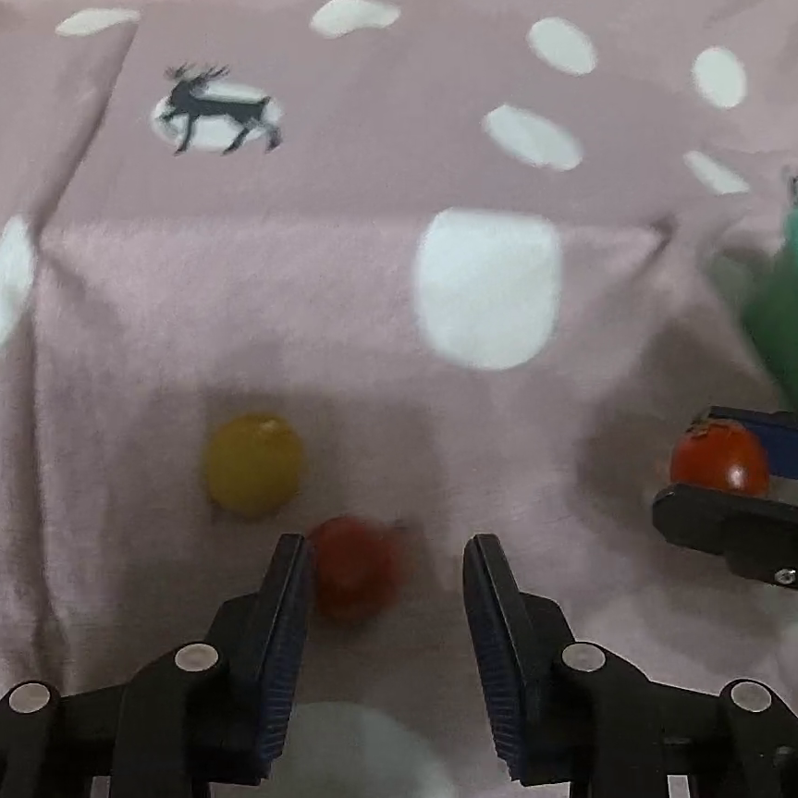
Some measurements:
To place a cup beside the red tomato at x=719, y=453 on the side away from the yellow fruit at x=252, y=457, should it go left or right of the red tomato at x=719, y=453 in the image?

right

If this photo were flipped vertically, which side of the yellow fruit at x=252, y=457 would the red tomato at x=719, y=453 appear on, right or left?

right

